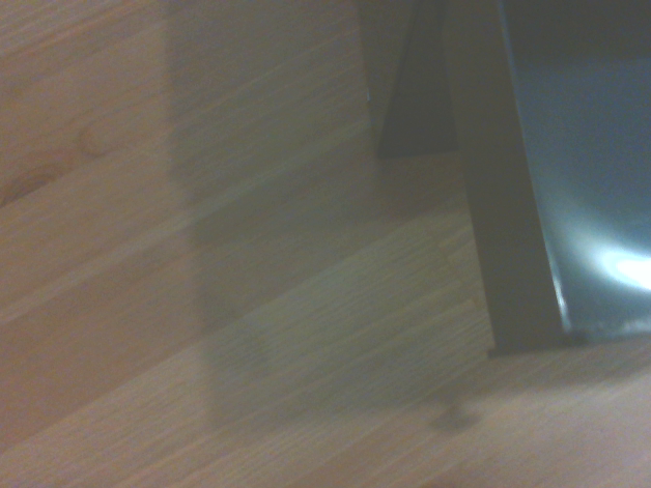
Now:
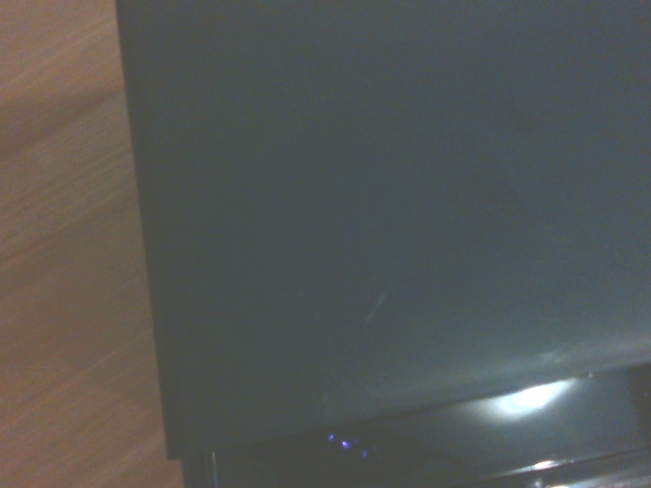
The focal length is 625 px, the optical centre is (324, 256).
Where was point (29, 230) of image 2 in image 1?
out of view
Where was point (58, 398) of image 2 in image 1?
[230, 106]
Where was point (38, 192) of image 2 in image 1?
out of view
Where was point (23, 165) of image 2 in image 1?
out of view
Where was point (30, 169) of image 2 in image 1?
out of view
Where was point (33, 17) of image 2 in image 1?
out of view
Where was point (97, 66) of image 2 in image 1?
out of view
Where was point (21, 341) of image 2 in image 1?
[196, 54]
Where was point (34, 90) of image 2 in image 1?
out of view
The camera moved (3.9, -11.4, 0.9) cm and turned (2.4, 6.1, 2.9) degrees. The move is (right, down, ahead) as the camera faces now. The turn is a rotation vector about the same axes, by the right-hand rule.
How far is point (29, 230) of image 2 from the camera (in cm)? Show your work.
In image 1: out of view, so can't triangulate
Estimated depth ≈ 29.0 cm
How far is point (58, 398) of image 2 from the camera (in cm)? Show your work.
In image 1: (230, 106)
Lens distortion: small
Without the rotation = (230, 106) rotated by (-2.4, -6.1, -2.9) degrees = (155, 137)
Disparity in y = 137 - 398 = -261 px
Pixels from centre = 137 - 256 = -119 px
Depth = (focal length × move down - pixels from centre × move ahead) / disparity = (625 × (-11.4) - (-119) × 0.9) / (-261) = (-7125 - (-107.1)) / (-261) = -7017.9 / (-261) = 26.9 cm
